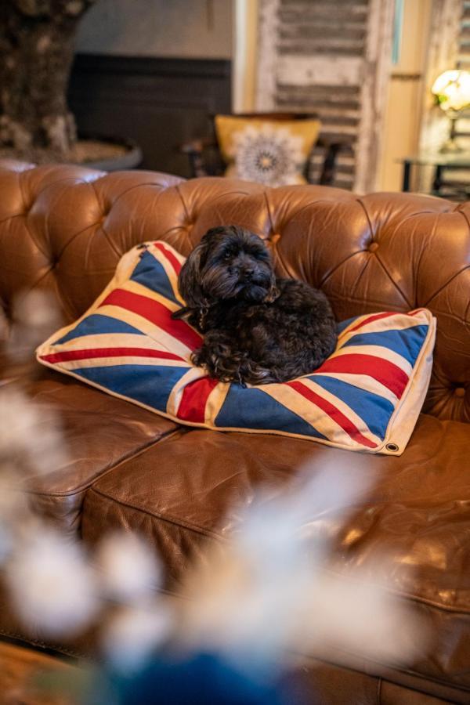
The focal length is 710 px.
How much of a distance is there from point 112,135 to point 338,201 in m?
2.96

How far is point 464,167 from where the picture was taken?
144 inches

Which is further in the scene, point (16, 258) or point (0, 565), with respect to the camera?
point (16, 258)

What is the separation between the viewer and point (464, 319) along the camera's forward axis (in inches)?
65.1

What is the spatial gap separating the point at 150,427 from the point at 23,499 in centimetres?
33

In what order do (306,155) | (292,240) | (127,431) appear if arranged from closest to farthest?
(127,431) < (292,240) < (306,155)

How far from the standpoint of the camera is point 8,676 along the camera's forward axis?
4.52 ft

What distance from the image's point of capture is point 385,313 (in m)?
1.71

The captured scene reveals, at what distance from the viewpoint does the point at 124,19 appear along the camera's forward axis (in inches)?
172

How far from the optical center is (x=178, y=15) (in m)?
4.23

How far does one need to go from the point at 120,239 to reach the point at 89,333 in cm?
39

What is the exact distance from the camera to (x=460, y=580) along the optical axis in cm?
111

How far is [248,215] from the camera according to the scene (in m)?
1.94

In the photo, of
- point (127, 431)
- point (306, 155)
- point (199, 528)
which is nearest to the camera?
point (199, 528)

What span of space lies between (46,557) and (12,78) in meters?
3.13

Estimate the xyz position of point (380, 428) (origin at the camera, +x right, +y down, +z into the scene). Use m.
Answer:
(0.31, 0.16, 1.50)

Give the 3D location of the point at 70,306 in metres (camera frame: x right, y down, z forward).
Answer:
(-0.49, -0.14, 2.14)

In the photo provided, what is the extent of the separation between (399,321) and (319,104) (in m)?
2.85

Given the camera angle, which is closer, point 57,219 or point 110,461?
point 110,461

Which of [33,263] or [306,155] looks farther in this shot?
[306,155]

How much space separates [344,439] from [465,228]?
0.62 metres

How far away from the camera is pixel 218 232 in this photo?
1.75 meters

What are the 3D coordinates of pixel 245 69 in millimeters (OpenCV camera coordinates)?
(64, -1707, 4305)
